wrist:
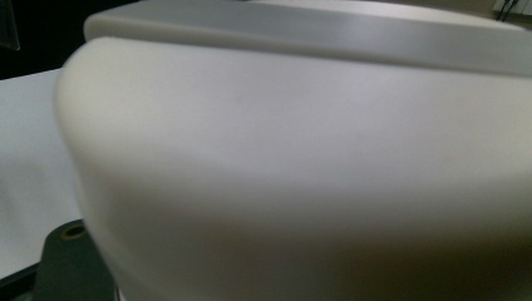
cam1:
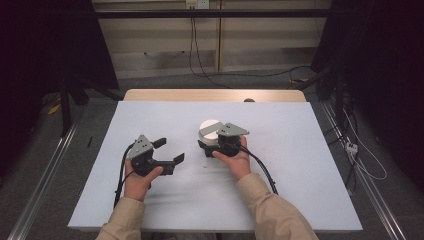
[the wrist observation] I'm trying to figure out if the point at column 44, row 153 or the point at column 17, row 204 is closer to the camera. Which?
the point at column 17, row 204

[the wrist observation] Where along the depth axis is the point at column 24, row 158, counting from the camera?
20.2 cm

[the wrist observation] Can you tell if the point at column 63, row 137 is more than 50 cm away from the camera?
no

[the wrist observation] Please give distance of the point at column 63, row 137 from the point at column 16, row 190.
5.9 cm

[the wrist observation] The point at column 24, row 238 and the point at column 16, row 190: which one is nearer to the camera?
the point at column 24, row 238

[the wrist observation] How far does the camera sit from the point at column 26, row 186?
18.0 cm

